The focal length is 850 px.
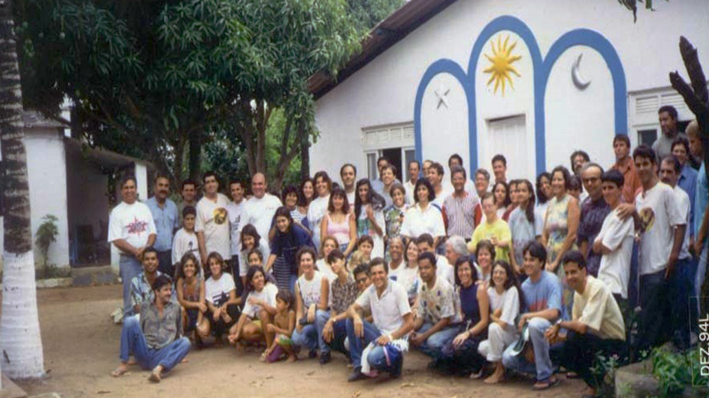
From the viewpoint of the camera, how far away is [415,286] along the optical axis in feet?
28.4

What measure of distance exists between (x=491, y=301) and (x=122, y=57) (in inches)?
242

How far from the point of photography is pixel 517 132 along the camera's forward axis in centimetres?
1141

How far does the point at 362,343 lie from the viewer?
7.95 metres

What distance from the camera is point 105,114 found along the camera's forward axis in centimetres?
1304

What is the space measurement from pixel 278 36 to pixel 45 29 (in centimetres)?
322

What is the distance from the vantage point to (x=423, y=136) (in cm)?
1321

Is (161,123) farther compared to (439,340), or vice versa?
(161,123)

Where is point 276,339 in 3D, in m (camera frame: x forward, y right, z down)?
(8.85, -0.81, 1.46)

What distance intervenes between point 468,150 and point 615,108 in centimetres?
285

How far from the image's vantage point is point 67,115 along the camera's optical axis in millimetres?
20406

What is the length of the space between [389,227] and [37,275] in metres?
10.6

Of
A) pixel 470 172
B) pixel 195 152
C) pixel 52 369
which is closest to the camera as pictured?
pixel 52 369

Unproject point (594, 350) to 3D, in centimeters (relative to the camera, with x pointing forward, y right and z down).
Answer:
(660, 186, 117)

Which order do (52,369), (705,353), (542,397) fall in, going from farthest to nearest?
(52,369) > (542,397) > (705,353)

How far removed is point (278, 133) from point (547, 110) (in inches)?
807

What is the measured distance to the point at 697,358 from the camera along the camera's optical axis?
5.64m

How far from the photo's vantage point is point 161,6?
11594 mm

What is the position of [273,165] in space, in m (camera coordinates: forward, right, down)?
(28.36, -2.70, -1.12)

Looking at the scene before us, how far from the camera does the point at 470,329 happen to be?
7.66 m

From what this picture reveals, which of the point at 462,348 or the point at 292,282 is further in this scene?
the point at 292,282

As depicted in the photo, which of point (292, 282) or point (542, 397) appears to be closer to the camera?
point (542, 397)

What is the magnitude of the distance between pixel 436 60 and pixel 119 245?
5.74m
